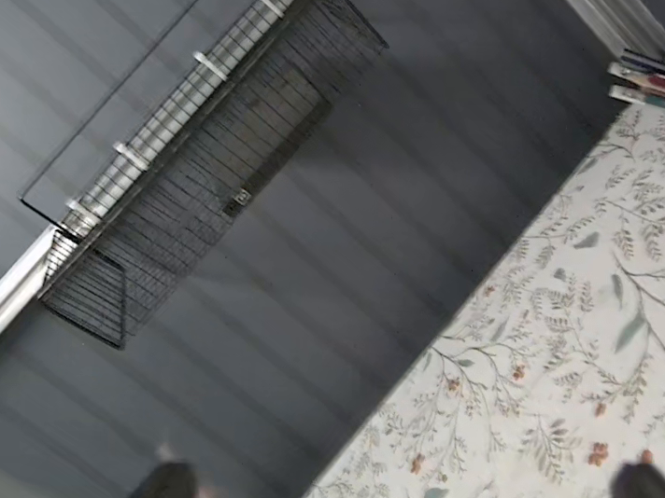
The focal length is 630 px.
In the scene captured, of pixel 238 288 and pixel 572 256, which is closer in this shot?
pixel 572 256

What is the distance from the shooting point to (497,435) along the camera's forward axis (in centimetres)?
52.5

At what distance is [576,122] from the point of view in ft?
2.396

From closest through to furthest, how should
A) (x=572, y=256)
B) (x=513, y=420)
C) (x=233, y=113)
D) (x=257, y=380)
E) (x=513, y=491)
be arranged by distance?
(x=513, y=491) → (x=513, y=420) → (x=572, y=256) → (x=233, y=113) → (x=257, y=380)

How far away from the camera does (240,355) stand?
2.542 feet

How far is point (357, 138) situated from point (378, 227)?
0.333ft

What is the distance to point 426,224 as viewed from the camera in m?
0.749

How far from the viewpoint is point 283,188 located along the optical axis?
2.389 feet

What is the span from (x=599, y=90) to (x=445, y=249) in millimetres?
264

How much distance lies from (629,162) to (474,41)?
22.5 centimetres

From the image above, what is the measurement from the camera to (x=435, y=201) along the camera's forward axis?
0.743m

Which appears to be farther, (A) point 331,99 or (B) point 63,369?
(B) point 63,369

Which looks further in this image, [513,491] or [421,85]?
[421,85]

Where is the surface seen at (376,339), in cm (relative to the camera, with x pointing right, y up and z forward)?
(5.7, -9.6, 78.1)

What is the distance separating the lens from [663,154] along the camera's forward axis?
0.546 meters

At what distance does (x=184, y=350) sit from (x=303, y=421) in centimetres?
16.1

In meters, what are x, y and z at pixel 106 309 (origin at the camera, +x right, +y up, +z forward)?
(-0.232, -0.052, 0.714)

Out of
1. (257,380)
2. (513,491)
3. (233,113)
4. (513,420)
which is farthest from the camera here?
(257,380)

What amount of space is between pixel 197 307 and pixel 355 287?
0.179 meters

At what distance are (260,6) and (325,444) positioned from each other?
1.602ft

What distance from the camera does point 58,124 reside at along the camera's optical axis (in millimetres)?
695

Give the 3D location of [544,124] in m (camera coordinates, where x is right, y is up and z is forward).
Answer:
(0.260, 0.143, 0.729)

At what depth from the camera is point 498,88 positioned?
2.343 feet
